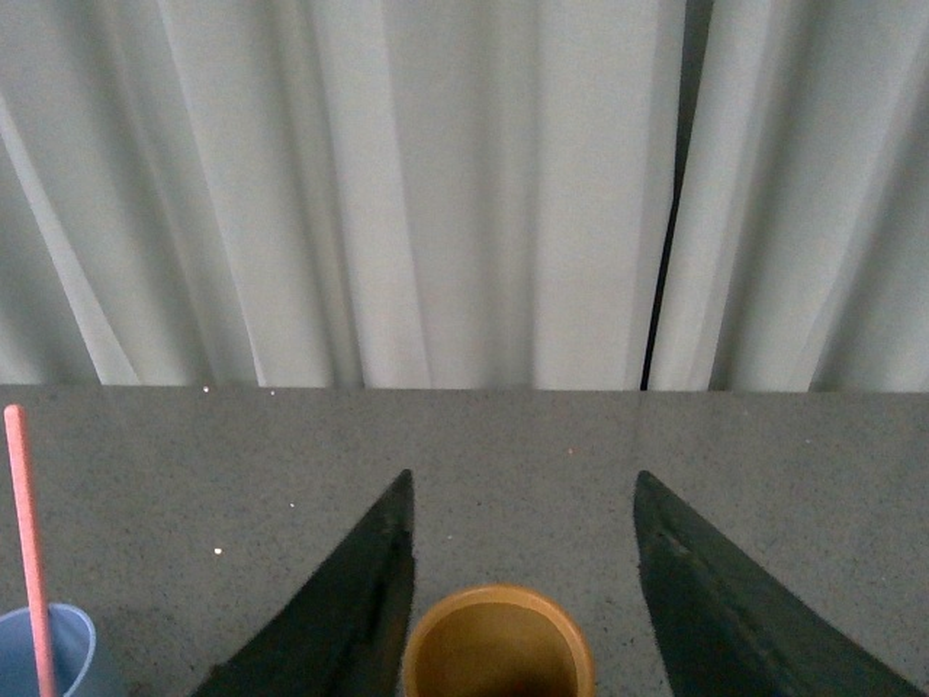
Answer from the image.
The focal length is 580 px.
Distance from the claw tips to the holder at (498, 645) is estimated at 9.0in.
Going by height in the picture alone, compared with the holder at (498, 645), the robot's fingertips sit higher.
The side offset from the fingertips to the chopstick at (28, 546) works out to 9.1in to the left.
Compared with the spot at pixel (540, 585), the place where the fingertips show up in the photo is higher.
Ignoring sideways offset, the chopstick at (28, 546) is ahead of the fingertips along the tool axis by 5.0in.
